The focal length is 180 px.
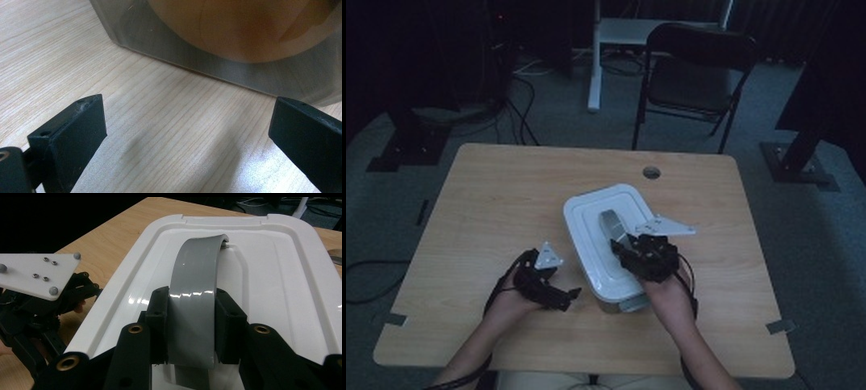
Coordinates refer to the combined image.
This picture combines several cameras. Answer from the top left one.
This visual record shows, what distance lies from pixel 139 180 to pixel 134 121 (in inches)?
1.52

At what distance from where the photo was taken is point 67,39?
159 millimetres

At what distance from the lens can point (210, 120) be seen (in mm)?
126

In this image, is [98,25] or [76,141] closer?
[76,141]

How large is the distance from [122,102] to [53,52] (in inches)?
3.20

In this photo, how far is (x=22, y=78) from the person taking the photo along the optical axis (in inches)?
5.49

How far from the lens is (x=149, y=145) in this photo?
0.118 metres

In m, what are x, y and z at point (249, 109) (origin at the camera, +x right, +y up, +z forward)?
(0.059, -0.010, 0.131)

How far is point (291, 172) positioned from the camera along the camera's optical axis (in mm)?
112

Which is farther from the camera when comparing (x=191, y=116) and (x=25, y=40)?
(x=25, y=40)

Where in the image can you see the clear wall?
(226,68)

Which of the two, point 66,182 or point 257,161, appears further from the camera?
point 257,161

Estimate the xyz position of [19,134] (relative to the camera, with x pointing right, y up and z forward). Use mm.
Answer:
(-104, -26, 119)

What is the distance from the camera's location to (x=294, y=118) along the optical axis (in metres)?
0.076

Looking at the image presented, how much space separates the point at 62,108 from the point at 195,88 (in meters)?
0.100

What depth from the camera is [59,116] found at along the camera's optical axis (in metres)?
0.069

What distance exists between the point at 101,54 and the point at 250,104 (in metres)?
0.129

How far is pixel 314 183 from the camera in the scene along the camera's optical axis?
0.070m
